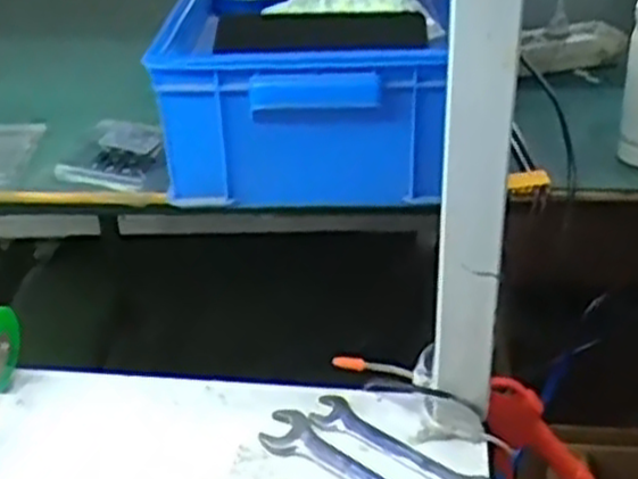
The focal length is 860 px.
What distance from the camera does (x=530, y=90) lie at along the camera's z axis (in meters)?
0.792

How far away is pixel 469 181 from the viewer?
0.551 meters

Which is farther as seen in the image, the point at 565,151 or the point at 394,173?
the point at 565,151

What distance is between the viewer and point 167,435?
67.2cm

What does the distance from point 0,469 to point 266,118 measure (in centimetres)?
33.1

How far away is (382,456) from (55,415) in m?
0.268

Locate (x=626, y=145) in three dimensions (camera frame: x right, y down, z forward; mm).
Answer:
(260, -80, 735)

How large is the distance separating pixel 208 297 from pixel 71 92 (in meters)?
0.700

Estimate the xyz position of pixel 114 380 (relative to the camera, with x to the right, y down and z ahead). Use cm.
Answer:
(-17.5, 12.0, 72.8)

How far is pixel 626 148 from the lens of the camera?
73.7cm

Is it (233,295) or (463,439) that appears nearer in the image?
(463,439)

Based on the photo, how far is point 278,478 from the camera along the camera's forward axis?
63.3cm

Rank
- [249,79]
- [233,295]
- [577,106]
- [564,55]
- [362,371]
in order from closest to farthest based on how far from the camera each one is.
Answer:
1. [249,79]
2. [362,371]
3. [577,106]
4. [564,55]
5. [233,295]

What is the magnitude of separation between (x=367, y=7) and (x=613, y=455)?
649mm

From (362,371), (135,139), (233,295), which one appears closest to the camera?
(362,371)

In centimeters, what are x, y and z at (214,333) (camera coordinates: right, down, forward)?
(-23.6, 21.3, 192.8)

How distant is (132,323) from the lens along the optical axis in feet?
6.381

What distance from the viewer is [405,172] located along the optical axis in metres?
0.664

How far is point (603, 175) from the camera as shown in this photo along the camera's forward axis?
2.436 ft

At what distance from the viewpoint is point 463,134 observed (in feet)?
1.760

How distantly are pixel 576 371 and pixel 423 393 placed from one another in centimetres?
62.9

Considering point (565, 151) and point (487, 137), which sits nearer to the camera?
point (487, 137)

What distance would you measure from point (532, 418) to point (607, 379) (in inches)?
21.57
